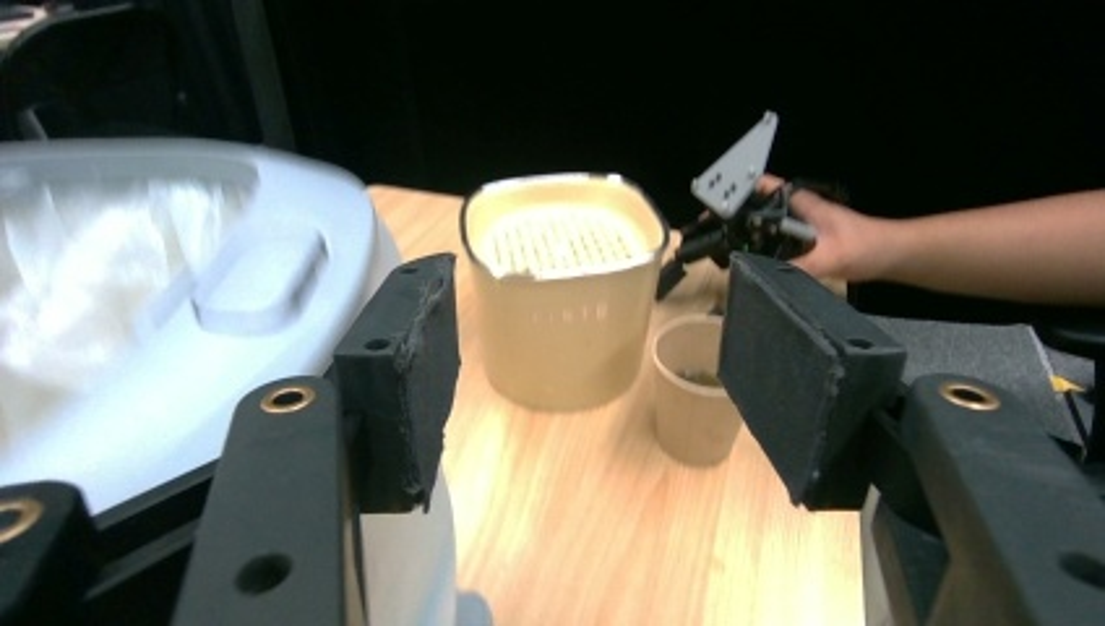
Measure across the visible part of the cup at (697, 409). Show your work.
Physical span ≈ 10.2 cm
Opposite edges: (694, 314), (699, 465)
Span in pixels = √((699 − 694)² + (465 − 314)²) = 151 px
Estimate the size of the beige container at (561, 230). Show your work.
Physical span ≈ 18.6 cm
Opposite edges: (564, 176), (564, 408)
Span in pixels = 408 − 176 = 232 px
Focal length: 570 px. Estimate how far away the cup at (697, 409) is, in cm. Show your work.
Distance from the camera = focal length × physical span / span in pixels = 570 × 10.2 / 151 = 38.5 cm
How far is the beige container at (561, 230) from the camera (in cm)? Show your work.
Distance from the camera = focal length × physical span / span in pixels = 570 × 18.6 / 232 = 45.7 cm
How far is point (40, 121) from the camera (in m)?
1.38
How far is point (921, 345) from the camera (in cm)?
135.9
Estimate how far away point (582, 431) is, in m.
0.42
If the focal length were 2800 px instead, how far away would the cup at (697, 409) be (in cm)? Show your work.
Distance from the camera = focal length × physical span / span in pixels = 2800 × 10.2 / 151 = 189.1 cm
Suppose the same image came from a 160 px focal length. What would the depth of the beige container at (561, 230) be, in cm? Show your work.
Distance from the camera = focal length × physical span / span in pixels = 160 × 18.6 / 232 = 12.8 cm
